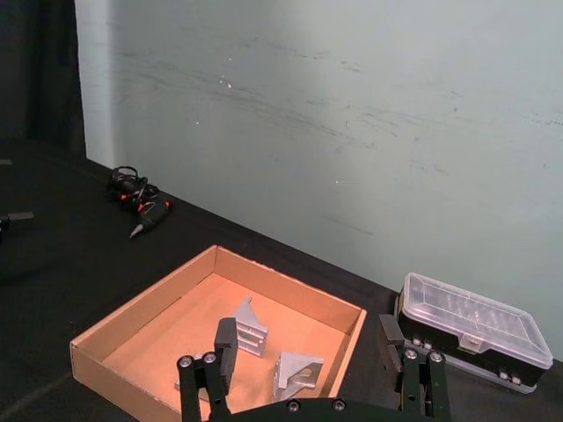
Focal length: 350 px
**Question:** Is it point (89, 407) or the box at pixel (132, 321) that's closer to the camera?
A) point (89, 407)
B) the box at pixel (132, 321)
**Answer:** A

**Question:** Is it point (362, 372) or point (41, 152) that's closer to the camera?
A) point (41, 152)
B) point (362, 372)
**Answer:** B

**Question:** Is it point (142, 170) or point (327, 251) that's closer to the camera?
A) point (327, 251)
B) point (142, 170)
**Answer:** A

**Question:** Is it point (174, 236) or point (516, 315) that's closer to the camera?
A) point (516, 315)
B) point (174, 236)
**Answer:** A

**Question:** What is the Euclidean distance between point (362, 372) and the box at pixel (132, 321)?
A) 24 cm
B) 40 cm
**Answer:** A

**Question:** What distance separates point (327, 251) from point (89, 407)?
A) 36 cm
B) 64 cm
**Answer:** B

